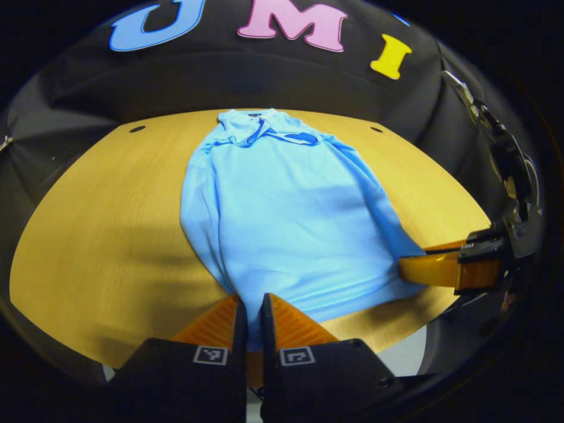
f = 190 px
1. Pick the nearer of point 325,156 and point 301,231.
point 301,231
2. Of the two, point 223,237 and point 290,353, which one is farther back?
point 223,237
3. Camera-to-point 333,184 range, in m? Digits only.
0.258
4. depth of point 340,207
(Unit: m) Digits only.
0.226
5. Measure the straight-line distance from point 340,207 to point 333,184. (Unit: m) Digits only.
0.049
6. Looking at this photo, what's the depth of point 411,232, in m? Digits only.
0.213
7. If I drew a straight line from point 325,156 to point 290,353, how long would it be, in m? Digits only.
0.323
